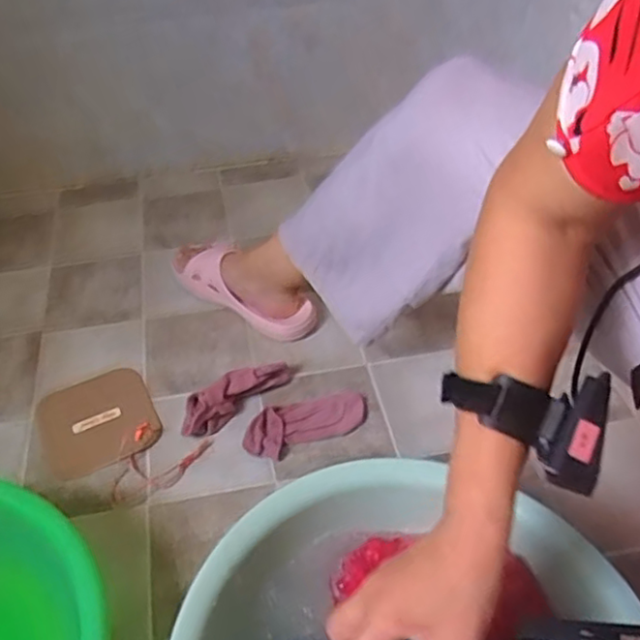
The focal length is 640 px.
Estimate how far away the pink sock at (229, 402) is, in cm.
83.2
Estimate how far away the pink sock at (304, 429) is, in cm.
80.2
